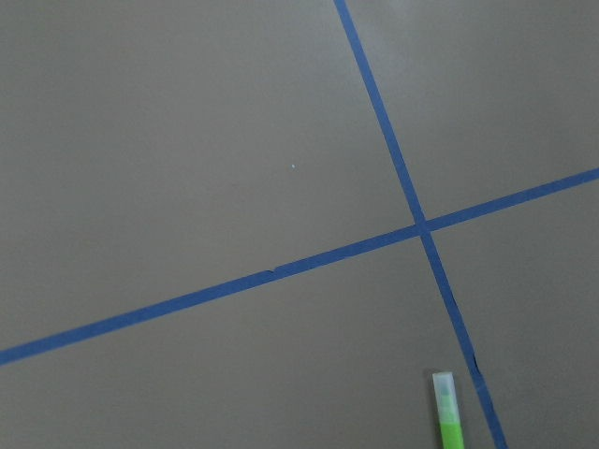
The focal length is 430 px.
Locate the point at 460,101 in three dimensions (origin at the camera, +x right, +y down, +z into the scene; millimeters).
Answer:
(154, -120, 415)

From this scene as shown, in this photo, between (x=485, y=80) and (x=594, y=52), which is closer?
(x=485, y=80)

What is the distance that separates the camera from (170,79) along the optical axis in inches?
14.80

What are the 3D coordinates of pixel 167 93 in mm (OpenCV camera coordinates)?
(-114, -115, 373)

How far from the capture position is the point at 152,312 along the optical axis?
33.7 centimetres

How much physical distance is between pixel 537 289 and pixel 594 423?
0.402ft

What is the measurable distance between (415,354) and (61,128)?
0.345 m

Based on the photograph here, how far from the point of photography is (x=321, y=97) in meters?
0.394

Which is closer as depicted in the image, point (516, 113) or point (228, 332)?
point (228, 332)

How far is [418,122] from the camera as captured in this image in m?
0.404

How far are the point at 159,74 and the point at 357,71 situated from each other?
17.7 cm

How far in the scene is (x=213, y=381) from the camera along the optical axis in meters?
0.334

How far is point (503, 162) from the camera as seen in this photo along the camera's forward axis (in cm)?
40.9

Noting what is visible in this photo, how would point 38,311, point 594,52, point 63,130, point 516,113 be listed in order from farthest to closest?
point 594,52
point 516,113
point 63,130
point 38,311

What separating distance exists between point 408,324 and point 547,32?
33.9 centimetres

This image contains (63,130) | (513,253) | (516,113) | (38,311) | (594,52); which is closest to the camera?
(38,311)

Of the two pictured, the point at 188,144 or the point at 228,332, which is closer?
the point at 228,332

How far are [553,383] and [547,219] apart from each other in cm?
14.6

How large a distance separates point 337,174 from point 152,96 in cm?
17.2

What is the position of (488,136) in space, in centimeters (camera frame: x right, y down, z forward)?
(17.9, -8.6, 41.3)

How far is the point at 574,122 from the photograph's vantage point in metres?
0.431

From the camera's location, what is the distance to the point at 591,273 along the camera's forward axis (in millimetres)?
401

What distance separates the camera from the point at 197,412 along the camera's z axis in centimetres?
32.8
